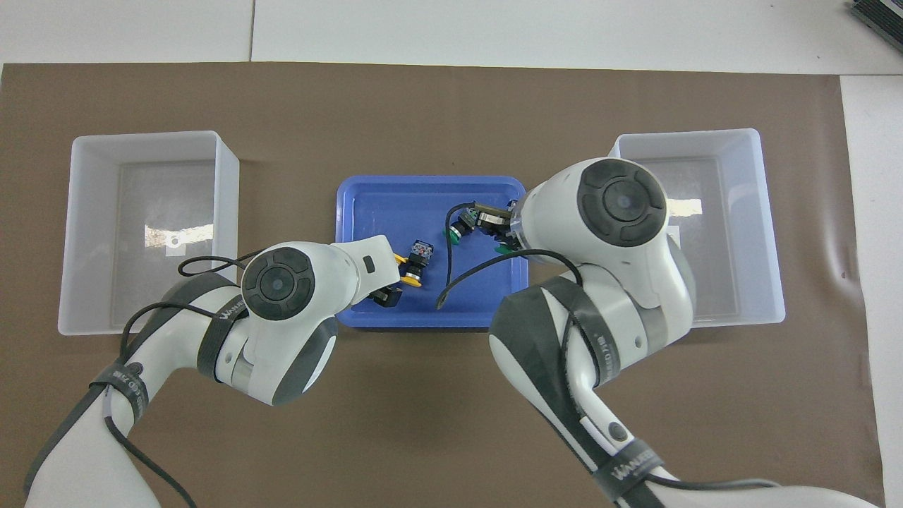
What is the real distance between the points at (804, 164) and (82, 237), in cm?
129.0
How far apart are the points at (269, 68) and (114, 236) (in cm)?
41.9
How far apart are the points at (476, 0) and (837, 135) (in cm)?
74.3
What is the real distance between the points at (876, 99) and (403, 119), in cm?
90.8
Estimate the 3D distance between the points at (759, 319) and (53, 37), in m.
1.427
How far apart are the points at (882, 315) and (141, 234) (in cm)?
134.9
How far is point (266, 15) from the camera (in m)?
0.939
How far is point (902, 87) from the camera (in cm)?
93.0
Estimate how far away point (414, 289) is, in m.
0.862
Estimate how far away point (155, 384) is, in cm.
47.7
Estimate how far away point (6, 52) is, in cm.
93.5
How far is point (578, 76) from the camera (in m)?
0.929
